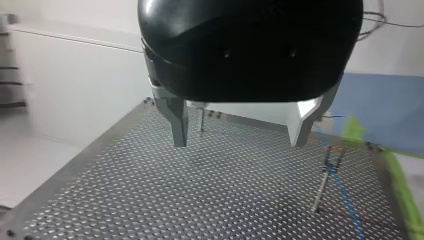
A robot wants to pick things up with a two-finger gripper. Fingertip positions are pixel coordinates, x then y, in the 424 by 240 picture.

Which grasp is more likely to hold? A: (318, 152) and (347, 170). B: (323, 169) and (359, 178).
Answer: A

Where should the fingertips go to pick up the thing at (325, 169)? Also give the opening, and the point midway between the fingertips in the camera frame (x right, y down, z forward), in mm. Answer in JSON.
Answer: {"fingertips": [[319, 155], [345, 164]], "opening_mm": 54, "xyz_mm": [244, 64, 639]}

